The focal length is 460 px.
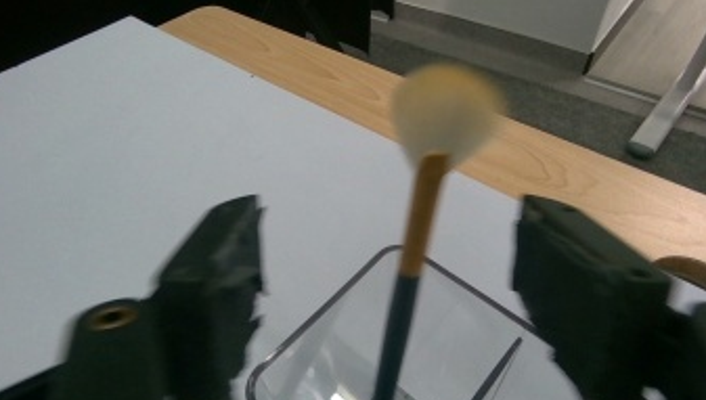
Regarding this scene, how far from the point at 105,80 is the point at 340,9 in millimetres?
1070

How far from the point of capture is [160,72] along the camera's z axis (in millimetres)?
403

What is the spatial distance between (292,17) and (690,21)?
58.99 inches

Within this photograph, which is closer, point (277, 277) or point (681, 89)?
point (277, 277)

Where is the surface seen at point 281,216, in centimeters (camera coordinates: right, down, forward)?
(-4.4, 1.0, 28.2)

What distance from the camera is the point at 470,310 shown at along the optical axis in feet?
0.421

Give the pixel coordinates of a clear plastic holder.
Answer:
(323, 398)

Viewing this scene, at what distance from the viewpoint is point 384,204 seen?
0.285m

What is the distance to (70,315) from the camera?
0.784 ft

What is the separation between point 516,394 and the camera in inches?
7.91

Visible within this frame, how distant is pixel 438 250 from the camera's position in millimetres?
263

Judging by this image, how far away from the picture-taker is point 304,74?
1.408 ft

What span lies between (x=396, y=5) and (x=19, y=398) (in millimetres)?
1887

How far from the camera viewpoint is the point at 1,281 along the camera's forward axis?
25.5 cm

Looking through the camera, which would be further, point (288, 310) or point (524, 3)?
point (524, 3)

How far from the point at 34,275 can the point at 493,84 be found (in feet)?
4.805

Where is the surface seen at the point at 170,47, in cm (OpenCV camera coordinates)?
(-17.3, -14.5, 43.1)

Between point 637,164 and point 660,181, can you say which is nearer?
point 660,181

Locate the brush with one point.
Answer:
[417,262]
